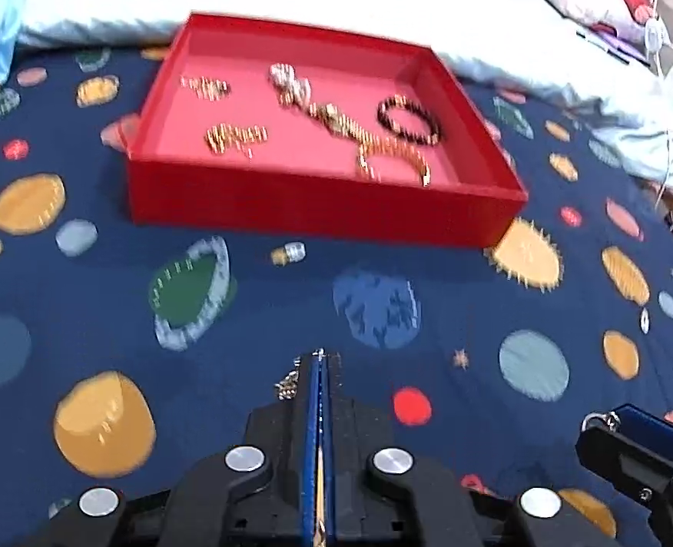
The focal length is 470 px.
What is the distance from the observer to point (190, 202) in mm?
252

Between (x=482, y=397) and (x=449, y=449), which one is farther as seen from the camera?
(x=482, y=397)

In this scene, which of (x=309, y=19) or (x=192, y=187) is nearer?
(x=192, y=187)

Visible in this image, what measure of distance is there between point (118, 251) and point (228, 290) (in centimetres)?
6.7

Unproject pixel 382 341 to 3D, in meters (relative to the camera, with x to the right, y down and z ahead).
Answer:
(0.024, 0.036, 0.248)

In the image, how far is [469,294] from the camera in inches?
11.21

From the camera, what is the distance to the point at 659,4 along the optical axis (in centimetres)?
99.8

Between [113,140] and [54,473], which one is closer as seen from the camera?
[54,473]

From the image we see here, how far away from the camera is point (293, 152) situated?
1.109ft

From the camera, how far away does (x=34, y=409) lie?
17.5 cm

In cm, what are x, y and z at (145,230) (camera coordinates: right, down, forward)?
(-11.1, -2.4, 25.8)

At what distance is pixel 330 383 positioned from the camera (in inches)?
4.31

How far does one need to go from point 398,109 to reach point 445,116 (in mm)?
47

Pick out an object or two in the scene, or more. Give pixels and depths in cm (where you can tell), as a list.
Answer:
- red tray (319, 213): 26.9 cm
- dark bead bracelet (408, 120)

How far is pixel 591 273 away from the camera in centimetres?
33.0

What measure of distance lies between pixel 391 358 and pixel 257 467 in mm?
173

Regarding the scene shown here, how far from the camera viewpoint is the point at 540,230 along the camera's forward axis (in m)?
0.348

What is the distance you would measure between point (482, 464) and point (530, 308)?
11.7 cm
